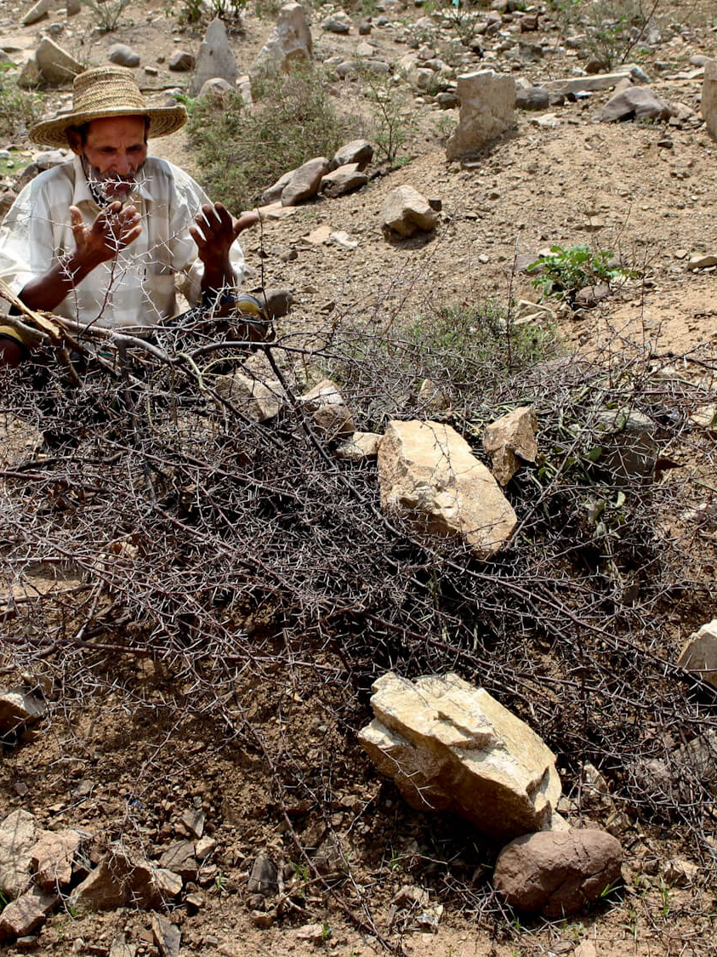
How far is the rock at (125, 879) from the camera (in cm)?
217.4
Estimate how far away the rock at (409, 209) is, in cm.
528.9
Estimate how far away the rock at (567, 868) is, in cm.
209.2
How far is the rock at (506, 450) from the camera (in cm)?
263.9
